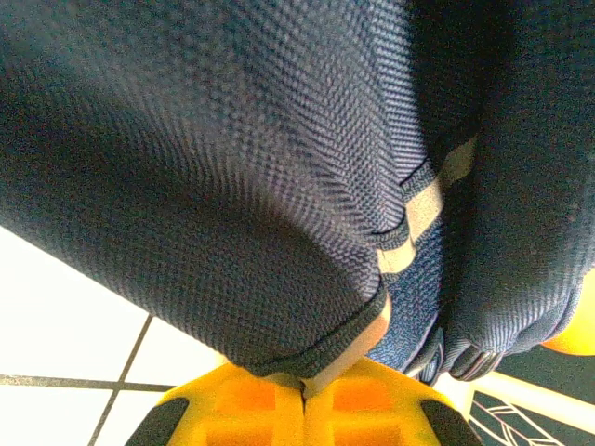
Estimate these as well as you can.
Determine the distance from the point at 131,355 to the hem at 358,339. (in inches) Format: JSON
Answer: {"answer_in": 5.4}
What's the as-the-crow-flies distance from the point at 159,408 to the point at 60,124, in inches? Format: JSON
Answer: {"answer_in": 1.8}
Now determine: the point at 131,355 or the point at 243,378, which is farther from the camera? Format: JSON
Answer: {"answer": "point at 131,355"}
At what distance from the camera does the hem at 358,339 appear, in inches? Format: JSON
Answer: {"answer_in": 2.5}
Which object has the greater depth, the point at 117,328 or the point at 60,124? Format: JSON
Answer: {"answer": "point at 117,328"}
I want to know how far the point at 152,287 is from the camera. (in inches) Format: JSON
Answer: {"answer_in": 2.3}
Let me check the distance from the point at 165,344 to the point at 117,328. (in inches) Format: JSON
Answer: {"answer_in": 1.2}
